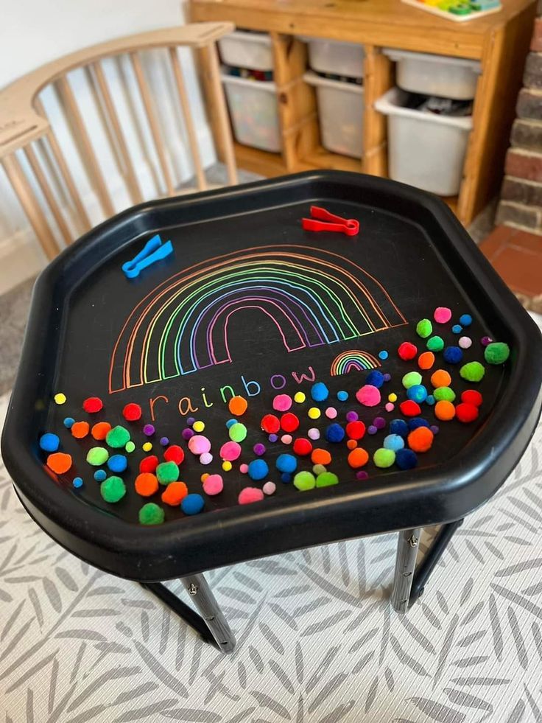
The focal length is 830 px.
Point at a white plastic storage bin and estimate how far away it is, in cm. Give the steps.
Pixel: (424, 145)
Edges: (384, 95), (459, 189)
Span in the image = sqrt((459 - 384)^2 + (189 - 95)^2) = 120 px
Real span: about 33.0 cm
Depth = focal length * real span / span in the image = 830 * 33.0 / 120 = 228.2 cm
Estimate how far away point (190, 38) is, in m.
2.17
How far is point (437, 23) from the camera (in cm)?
202.6
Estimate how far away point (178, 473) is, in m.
1.34
